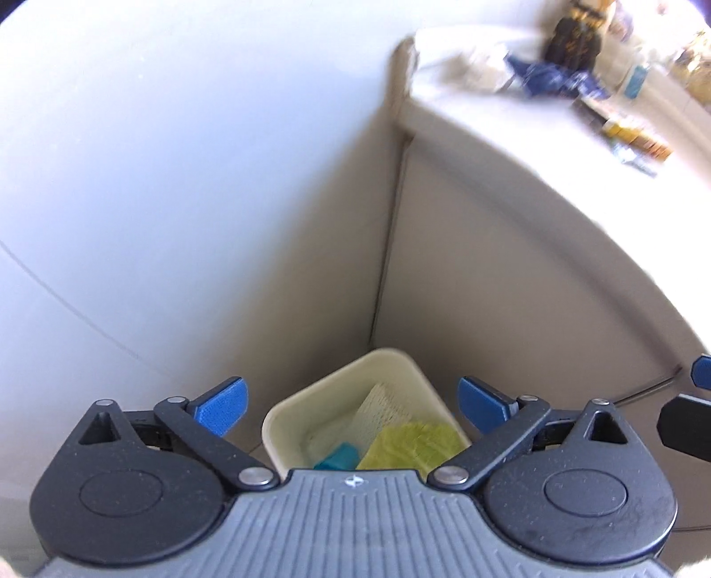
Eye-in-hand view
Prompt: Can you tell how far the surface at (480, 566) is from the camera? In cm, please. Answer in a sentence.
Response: The distance between the lens and the surface at (480, 566) is 3.4 centimeters.

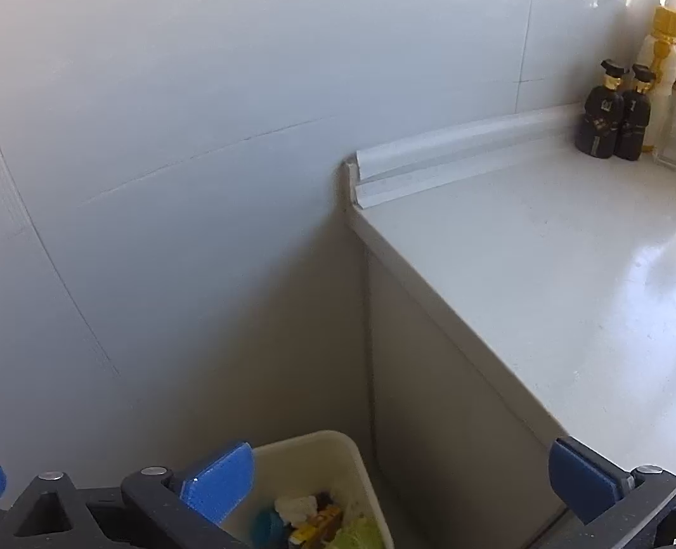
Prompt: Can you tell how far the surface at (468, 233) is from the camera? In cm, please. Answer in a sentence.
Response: The distance between the lens and the surface at (468, 233) is 46.6 centimeters.

